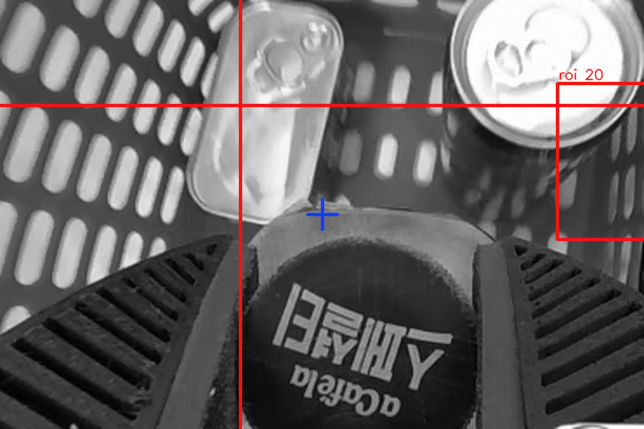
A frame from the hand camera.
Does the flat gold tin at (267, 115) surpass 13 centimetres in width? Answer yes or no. no
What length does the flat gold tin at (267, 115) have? 10.3 centimetres
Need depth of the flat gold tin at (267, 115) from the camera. 30.1 centimetres
